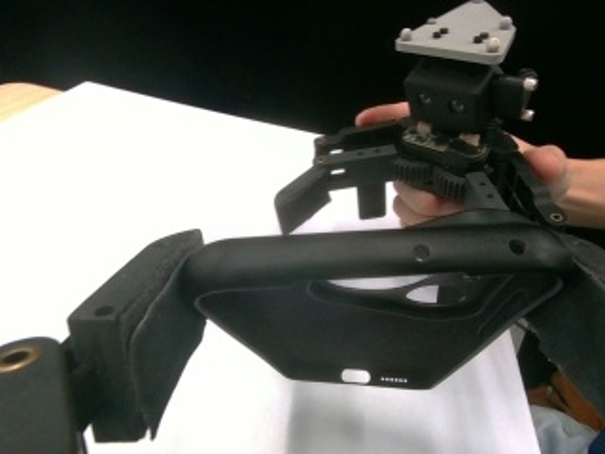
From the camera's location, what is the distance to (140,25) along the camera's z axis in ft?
3.271

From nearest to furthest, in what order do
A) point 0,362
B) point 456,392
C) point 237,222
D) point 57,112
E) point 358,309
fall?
1. point 0,362
2. point 358,309
3. point 456,392
4. point 237,222
5. point 57,112

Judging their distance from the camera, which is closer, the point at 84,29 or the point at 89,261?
the point at 89,261

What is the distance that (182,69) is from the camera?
1.031 m

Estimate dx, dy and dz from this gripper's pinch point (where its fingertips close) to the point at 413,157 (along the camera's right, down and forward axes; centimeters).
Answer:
(4.7, -4.7, 11.7)

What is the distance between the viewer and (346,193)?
40.5cm

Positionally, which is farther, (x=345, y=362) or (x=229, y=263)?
(x=345, y=362)

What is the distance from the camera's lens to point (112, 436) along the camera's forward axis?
0.072 metres

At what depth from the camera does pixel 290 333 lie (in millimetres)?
102

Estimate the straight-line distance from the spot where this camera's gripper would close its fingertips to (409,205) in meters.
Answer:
0.154

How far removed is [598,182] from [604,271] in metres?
0.335

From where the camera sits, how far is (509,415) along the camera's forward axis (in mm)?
249

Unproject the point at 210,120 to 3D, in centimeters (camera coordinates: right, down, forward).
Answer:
(-10.9, -12.8, 49.7)

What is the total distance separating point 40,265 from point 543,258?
1.016ft

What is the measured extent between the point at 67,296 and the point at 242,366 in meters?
0.124

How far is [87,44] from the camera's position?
108.3 cm

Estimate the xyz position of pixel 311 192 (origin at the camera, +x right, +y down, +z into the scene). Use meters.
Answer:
(0.005, -0.020, 0.230)

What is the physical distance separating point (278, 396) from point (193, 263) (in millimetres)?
178

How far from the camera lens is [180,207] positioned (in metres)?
0.360

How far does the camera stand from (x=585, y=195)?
13.36 inches

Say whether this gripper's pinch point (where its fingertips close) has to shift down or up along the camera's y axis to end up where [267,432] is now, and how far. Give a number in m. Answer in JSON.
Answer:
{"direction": "down", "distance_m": 0.102}

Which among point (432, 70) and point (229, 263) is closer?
point (229, 263)

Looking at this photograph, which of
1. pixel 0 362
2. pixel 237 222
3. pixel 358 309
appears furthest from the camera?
pixel 237 222

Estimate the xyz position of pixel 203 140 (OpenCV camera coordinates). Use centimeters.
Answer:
(-10.8, -9.4, 45.4)

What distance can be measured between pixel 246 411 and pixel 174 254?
172 millimetres

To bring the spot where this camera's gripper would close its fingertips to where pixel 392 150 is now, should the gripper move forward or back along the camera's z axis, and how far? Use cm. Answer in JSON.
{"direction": "forward", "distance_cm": 12.1}
